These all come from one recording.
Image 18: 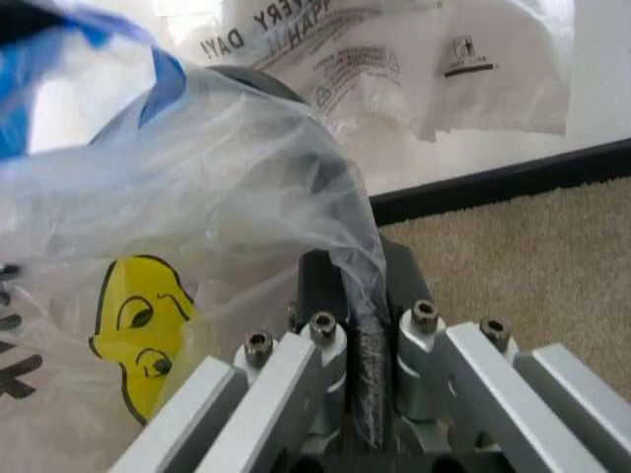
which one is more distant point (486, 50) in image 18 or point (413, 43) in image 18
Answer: point (413, 43) in image 18
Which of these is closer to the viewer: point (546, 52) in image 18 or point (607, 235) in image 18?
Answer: point (546, 52) in image 18
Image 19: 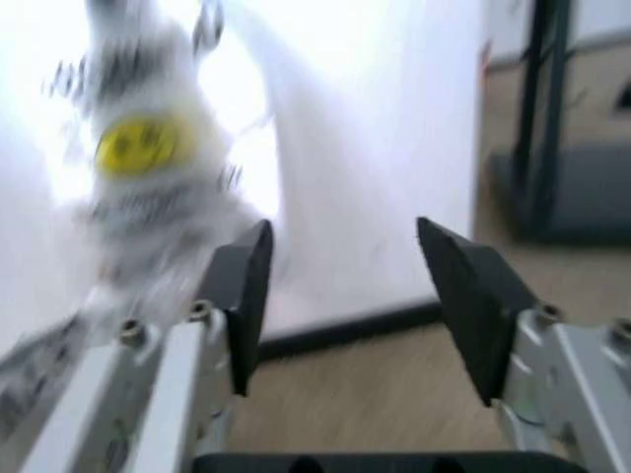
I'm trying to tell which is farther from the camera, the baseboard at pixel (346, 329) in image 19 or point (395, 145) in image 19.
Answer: baseboard at pixel (346, 329) in image 19
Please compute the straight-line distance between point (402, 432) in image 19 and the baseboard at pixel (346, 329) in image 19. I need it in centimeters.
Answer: 17.2
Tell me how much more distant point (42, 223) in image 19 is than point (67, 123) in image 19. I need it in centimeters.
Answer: 8.7
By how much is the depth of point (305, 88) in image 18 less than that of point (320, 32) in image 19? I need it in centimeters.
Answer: 9.7
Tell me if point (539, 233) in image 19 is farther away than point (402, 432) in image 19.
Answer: yep
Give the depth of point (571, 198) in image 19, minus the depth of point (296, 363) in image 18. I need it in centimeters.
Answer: 76.6
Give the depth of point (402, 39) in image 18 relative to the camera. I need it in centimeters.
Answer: 30.3
